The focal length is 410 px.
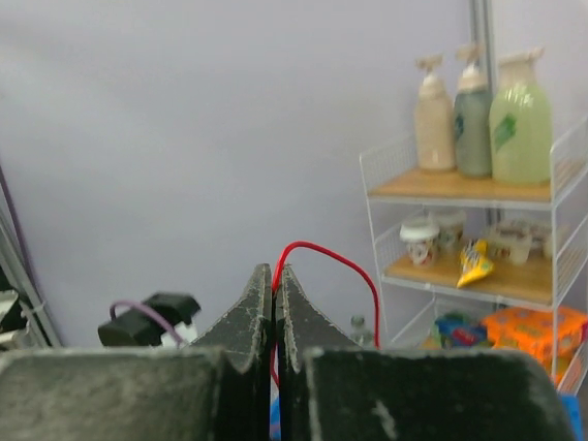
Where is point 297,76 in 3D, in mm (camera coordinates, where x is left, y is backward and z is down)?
(-5, -784, -277)

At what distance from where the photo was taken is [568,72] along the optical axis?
2.337ft

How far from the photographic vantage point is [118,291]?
0.787 metres

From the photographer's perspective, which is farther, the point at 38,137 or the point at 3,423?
the point at 38,137

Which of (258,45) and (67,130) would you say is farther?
(258,45)

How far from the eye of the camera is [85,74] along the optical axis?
67.7 centimetres

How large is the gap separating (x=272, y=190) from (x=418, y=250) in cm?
30.7

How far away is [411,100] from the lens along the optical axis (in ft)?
2.841

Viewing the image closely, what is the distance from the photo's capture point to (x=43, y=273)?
0.737m

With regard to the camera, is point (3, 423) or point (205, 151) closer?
point (3, 423)

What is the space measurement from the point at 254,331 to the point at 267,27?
0.762 meters

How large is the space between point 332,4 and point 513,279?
23.17 inches

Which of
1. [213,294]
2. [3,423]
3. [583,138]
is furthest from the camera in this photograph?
[213,294]

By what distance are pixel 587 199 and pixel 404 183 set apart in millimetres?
312

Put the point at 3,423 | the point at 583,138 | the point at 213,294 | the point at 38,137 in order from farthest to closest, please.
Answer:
the point at 213,294 > the point at 38,137 > the point at 583,138 > the point at 3,423

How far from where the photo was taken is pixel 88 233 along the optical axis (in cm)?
74.3

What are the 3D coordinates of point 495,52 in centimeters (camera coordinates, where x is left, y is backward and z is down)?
(-39.3, -80.1, -32.9)

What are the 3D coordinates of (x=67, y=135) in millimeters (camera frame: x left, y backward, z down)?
(397, -691, -149)

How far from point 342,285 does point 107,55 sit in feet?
2.174

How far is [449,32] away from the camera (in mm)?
850

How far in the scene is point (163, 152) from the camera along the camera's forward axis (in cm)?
74.6

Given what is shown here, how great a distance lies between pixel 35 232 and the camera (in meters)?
0.716

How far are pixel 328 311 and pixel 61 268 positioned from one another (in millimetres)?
570
